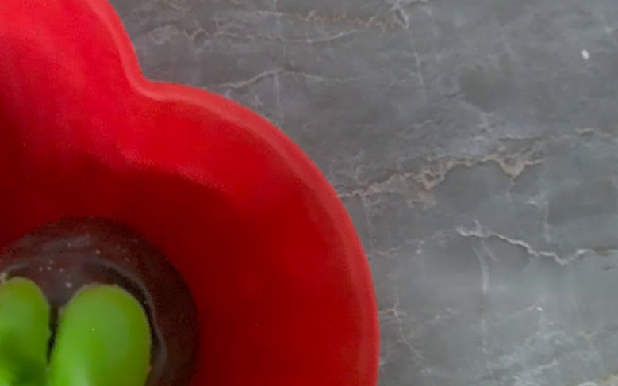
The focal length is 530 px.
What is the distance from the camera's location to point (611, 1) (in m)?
0.163

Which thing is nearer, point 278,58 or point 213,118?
point 213,118

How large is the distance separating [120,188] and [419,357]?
0.098 meters

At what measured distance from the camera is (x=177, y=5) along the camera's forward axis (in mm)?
163

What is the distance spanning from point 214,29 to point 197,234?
0.207ft

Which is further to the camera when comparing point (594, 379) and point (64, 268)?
point (594, 379)

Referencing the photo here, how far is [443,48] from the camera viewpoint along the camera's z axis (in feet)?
0.534

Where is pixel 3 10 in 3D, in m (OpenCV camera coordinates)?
(-0.077, -0.043, 0.125)

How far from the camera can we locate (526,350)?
16.1 cm

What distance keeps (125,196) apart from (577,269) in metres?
0.130

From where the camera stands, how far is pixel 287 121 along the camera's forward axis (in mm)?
163

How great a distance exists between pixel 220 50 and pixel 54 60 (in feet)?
0.163

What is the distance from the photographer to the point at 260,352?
132mm

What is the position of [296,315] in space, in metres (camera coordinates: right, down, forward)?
(-0.004, 0.026, 0.122)

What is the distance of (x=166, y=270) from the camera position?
13.4 centimetres

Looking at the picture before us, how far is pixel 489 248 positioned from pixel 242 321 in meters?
0.075

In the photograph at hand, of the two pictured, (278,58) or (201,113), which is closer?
(201,113)

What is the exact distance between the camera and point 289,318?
12.4cm

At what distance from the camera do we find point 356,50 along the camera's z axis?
0.534 ft

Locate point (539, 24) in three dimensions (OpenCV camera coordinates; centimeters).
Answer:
(6.5, -4.6, 16.3)
